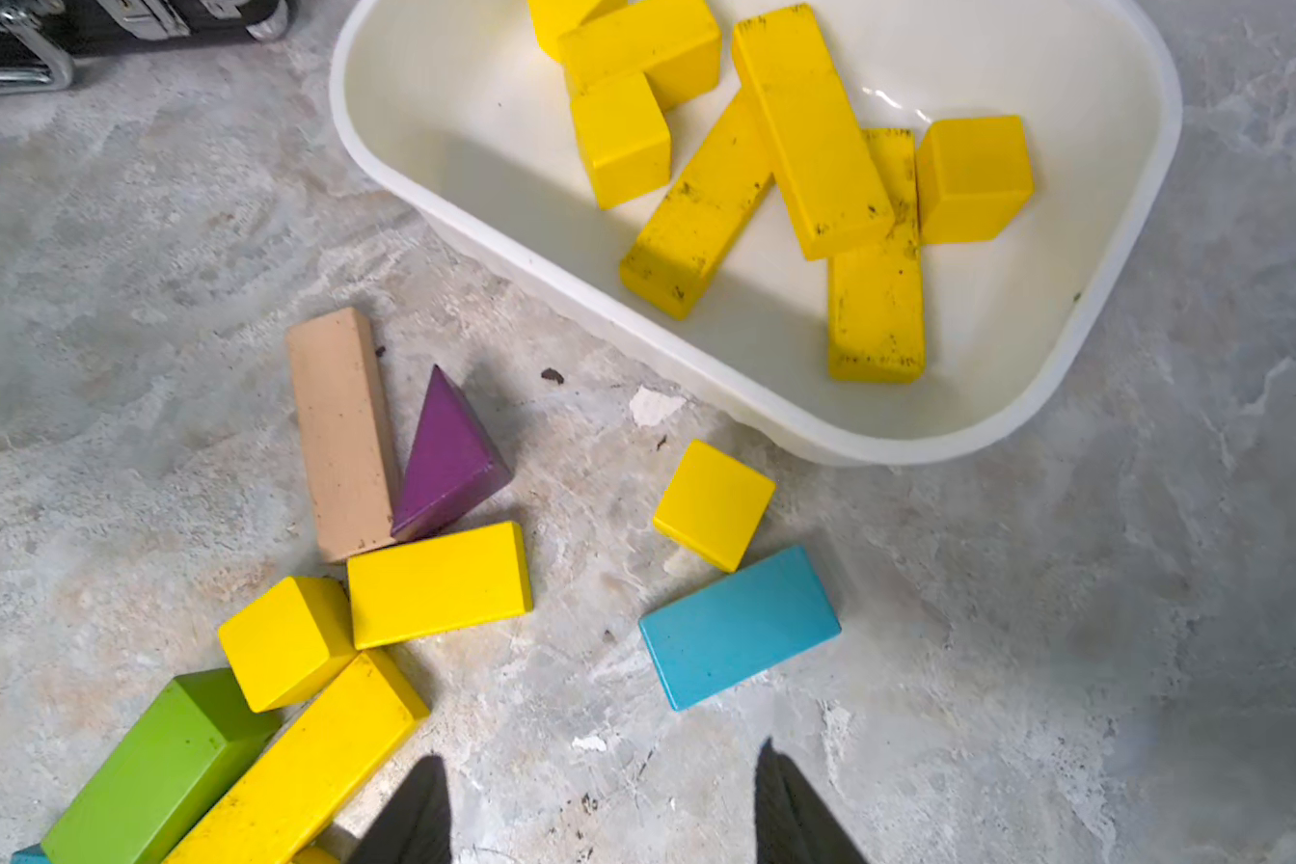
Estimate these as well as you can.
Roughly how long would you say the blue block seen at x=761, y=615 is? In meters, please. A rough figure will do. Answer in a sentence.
It measures roughly 0.06 m.
